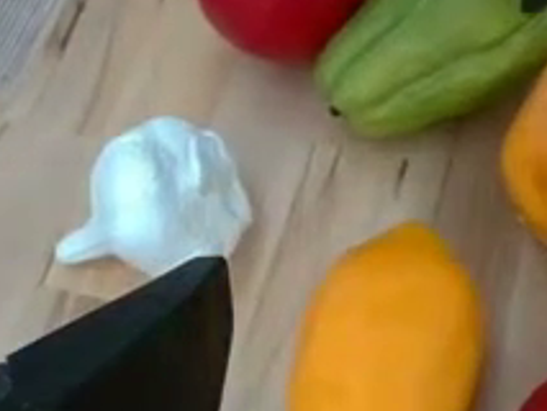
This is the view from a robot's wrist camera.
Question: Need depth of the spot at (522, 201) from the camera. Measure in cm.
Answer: 26.5

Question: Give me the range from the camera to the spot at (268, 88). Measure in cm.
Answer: 34.3

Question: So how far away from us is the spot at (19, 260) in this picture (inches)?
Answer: 13.2

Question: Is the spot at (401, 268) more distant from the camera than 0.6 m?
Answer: Nope.

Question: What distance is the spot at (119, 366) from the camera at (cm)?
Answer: 8.1

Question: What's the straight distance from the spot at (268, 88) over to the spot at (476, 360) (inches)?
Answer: 5.9

